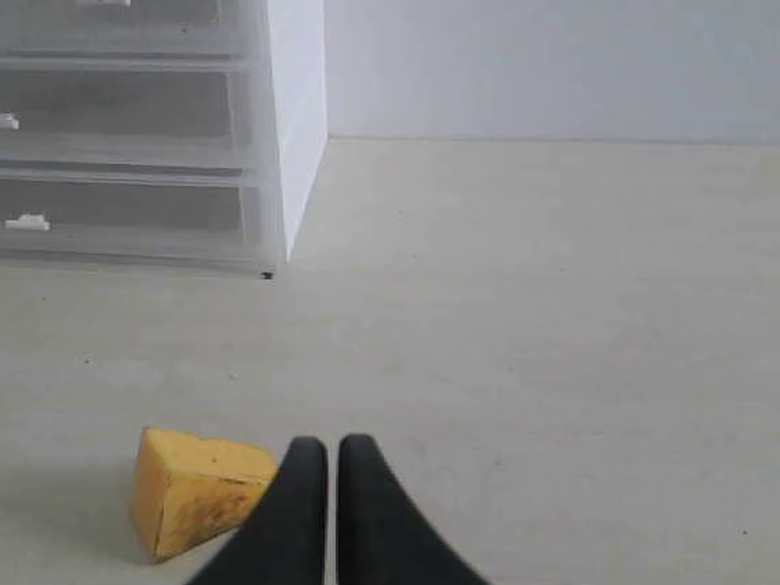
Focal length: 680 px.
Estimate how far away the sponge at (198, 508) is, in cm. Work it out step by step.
Physical span ~ 4.8 cm
Edge pixels: (192, 548), (211, 437)
Span in pixels = sqrt((211 - 192)**2 + (548 - 437)**2) = 113 px
Distance from the camera = focal length * physical span / span in pixels = 680 * 4.8 / 113 = 28.9 cm
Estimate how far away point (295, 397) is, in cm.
37.7
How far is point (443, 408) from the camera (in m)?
0.367
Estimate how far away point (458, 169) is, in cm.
61.5
